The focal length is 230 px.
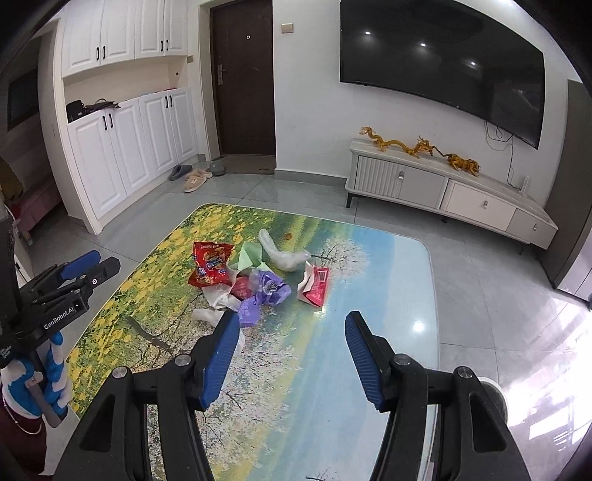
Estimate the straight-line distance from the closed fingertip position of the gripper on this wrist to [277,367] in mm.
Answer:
178

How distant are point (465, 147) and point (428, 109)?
37.5cm

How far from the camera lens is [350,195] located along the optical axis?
4.620 ft

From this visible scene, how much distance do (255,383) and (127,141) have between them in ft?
6.788

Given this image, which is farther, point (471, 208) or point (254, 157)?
point (254, 157)

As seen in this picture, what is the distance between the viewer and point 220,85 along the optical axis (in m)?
1.904

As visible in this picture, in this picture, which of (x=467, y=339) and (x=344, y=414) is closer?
(x=344, y=414)

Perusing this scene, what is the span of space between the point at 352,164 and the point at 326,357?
4.062 feet

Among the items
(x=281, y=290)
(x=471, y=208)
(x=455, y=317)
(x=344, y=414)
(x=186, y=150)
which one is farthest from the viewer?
(x=186, y=150)

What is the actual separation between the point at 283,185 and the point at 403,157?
36.90 inches

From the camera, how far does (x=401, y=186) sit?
4.035ft

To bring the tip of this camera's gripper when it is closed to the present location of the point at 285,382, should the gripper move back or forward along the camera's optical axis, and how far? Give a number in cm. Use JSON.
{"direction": "forward", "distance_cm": 12.5}

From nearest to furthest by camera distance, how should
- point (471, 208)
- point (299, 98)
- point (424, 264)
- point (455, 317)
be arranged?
point (424, 264)
point (455, 317)
point (471, 208)
point (299, 98)

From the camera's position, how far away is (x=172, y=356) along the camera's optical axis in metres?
0.273

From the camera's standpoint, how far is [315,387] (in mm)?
249

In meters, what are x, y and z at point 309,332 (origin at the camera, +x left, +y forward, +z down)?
(-0.024, 0.310, 0.106)

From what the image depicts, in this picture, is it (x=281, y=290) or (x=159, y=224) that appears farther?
(x=159, y=224)

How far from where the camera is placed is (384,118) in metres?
1.218

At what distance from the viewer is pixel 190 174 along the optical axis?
1839mm

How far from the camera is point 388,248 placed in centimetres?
44.0

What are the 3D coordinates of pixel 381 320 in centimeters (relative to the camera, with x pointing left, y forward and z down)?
(-13.5, 31.8, 9.5)

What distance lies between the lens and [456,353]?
68.0 cm

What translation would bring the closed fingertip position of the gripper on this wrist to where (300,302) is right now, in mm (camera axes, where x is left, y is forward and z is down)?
(-11, 220, 33)

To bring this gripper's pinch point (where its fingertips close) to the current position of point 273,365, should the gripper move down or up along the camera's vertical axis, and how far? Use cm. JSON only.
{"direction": "down", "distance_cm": 10.3}

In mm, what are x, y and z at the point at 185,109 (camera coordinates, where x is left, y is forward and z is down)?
(1142, 1863, -1592)

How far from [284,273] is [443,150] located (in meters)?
1.517

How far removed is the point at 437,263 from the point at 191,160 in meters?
2.562
